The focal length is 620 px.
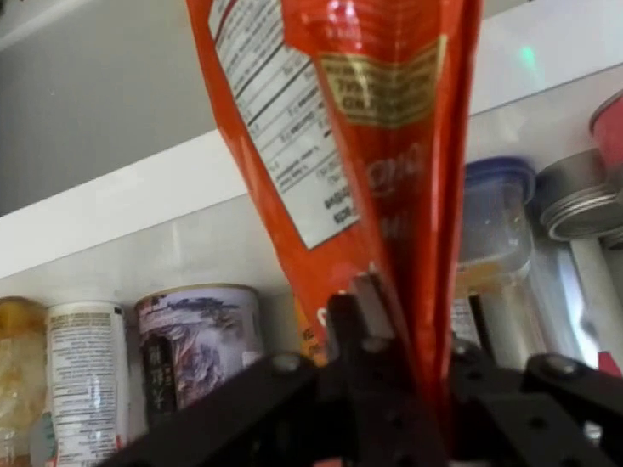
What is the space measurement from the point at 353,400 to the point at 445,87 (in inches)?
2.84

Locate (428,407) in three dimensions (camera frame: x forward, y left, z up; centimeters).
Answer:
(10.4, -1.9, -2.9)

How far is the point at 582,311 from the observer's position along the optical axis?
348mm

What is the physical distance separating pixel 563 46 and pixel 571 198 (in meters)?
0.079

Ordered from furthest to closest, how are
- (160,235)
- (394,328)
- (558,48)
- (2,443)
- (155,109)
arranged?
(155,109)
(2,443)
(160,235)
(558,48)
(394,328)

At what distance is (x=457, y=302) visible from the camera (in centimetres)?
37.7

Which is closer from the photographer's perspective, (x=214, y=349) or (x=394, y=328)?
(x=394, y=328)

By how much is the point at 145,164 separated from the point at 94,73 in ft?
1.364

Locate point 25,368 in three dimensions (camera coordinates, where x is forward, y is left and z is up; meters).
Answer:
(0.386, 0.184, -0.087)

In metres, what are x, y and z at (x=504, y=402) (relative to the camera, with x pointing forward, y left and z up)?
(0.105, -0.031, -0.028)

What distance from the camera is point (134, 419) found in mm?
438

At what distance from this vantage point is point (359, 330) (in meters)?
0.140

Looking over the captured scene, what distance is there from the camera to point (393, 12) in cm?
15.1

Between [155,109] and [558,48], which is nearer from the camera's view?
[558,48]

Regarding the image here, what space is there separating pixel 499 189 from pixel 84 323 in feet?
0.922

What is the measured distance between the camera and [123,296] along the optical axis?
1.401 ft

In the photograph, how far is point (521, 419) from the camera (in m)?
0.100

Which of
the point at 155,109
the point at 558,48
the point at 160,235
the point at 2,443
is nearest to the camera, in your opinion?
the point at 558,48

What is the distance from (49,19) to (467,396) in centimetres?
77.6

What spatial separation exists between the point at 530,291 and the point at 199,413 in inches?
11.40

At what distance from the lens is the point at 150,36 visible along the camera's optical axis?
2.175ft

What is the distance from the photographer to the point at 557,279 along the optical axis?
1.161 ft

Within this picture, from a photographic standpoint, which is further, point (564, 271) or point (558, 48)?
point (564, 271)
